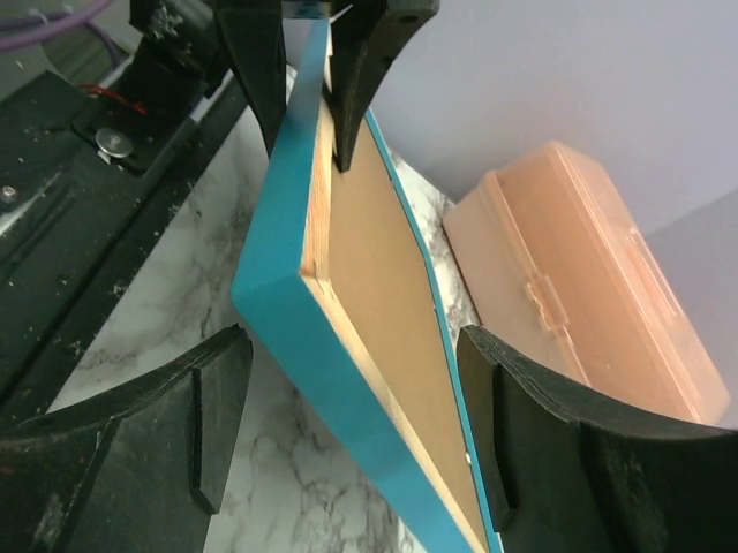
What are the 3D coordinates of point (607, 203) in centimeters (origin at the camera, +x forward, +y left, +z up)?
(63.9, -33.4, 10.8)

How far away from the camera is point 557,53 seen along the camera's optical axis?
644 mm

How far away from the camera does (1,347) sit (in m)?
0.294

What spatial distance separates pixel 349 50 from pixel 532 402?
17.3 cm

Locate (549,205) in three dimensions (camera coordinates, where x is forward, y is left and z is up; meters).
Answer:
(0.595, -0.234, 0.097)

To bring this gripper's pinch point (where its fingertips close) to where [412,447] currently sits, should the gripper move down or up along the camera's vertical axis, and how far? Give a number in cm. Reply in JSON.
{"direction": "down", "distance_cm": 4.0}

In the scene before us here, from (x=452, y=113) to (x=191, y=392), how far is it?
71.8 cm

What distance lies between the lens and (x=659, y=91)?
663 millimetres

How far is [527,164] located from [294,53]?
0.380 metres

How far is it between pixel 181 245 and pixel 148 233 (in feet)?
0.098

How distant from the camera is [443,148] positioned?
0.783 metres

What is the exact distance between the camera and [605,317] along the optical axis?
54.6 cm

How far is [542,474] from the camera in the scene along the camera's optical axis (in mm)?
80

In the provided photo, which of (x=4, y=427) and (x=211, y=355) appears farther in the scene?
(x=4, y=427)

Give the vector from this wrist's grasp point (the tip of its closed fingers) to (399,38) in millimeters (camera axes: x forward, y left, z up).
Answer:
(33, -17, 117)

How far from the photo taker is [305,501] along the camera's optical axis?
381 millimetres

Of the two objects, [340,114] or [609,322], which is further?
[609,322]

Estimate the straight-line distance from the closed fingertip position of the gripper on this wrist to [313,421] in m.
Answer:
0.299

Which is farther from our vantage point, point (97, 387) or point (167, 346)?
point (167, 346)

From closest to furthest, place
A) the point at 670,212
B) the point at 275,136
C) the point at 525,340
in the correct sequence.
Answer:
the point at 275,136, the point at 525,340, the point at 670,212

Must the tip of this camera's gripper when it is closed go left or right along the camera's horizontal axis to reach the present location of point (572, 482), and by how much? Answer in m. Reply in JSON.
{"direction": "right", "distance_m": 0.037}

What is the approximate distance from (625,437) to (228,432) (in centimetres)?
10.4

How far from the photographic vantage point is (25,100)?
14.73 inches

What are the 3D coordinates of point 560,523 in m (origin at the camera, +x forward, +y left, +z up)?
(0.073, -0.031, -0.040)

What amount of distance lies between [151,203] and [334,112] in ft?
0.861

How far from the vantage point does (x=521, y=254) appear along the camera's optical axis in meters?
0.610

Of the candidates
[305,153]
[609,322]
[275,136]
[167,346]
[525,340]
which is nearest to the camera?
[305,153]
